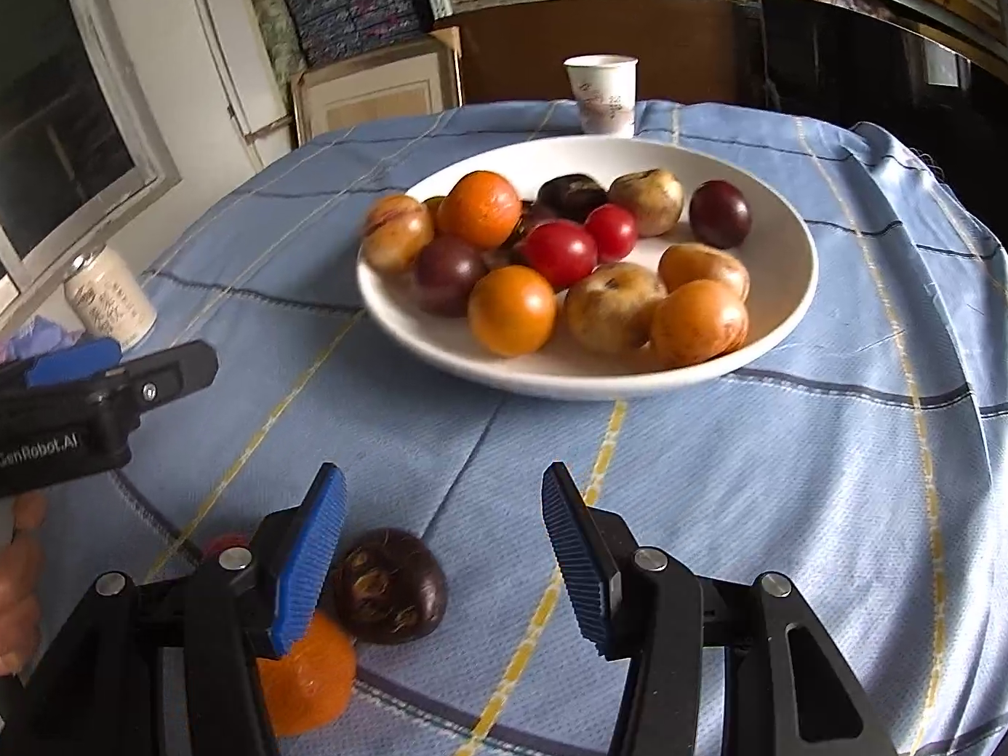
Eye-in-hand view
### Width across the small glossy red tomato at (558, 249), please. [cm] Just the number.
3.0

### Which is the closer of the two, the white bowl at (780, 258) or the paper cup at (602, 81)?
white bowl

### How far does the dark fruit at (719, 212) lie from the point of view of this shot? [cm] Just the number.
20.7

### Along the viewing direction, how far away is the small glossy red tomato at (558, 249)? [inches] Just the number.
7.2

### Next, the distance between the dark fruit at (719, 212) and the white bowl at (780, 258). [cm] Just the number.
4.4

